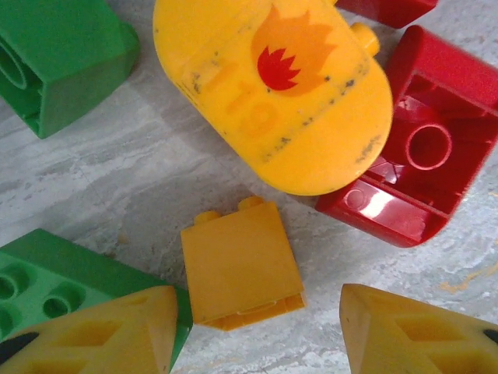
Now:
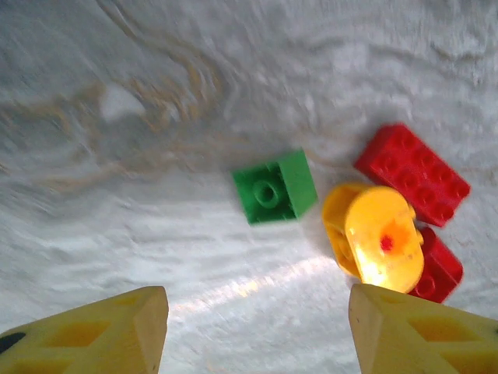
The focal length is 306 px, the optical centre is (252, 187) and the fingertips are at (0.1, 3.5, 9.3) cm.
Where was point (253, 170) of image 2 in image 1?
out of view
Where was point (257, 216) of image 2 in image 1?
[30, 110]
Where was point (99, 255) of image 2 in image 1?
out of view
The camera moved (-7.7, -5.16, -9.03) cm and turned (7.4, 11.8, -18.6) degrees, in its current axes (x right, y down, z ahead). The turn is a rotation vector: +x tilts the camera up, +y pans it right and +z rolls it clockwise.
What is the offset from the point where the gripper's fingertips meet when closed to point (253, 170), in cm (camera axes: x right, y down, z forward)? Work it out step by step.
Match in image 1: out of view, so can't triangulate
Estimated depth ≈ 15.8 cm
Right of the camera = (x − centre x) × depth ÷ focal length = (253 − 252) × 15.8 ÷ 306 = 0.1 cm
Down from the camera = (y − centre y) × depth ÷ focal length = (170 − 187) × 15.8 ÷ 306 = -0.9 cm
From the fingertips = (right, down, depth) − fingertips = (0.1, -0.9, 15.8) − (0.1, 3.5, 9.3) = (0.0, -4.4, 6.5) cm
Between the fingers? no
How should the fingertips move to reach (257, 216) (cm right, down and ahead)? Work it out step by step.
Match in image 1: (30, 110)
Lens distortion: small
With the camera's turn undone = (30, 110) rotated by (-7.4, -11.8, 18.6) degrees = (-32, 54)
Parallax in x = -32 − 257 = -289 px
Pixels from centre = -32 − 252 = -284 px
Depth = (focal length × move right − pixels from centre × move ahead) ÷ parallax = (306 × (-7.7) − (-284) × (-9.03)) ÷ (-289) = (-2356.2 − 2564.52) ÷ (-289) = -4920.72 ÷ (-289) = 17.0 cm
Right of the camera = (x − centre x) × depth ÷ focal length = (257 − 252) × 17.0 ÷ 306 = 0.3 cm
Down from the camera = (y − centre y) × depth ÷ focal length = (216 − 187) × 17.0 ÷ 306 = 1.6 cm
From the fingertips = (right, down, depth) − fingertips = (0.3, 1.6, 17.0) − (0.1, 3.5, 9.3) = (0.2, -1.9, 7.7) cm
Between the fingers? no
